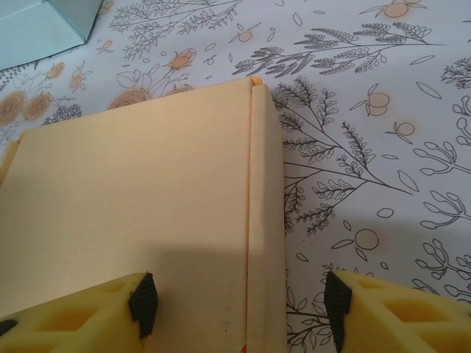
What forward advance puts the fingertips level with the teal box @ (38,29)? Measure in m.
0.210 m
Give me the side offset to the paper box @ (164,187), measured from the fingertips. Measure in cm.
left: 2.9 cm
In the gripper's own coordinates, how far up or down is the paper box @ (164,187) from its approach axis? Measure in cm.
up: 2.1 cm
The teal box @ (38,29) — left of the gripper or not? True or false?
true
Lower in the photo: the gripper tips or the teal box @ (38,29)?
the gripper tips
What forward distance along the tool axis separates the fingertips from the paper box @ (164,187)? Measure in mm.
30 mm
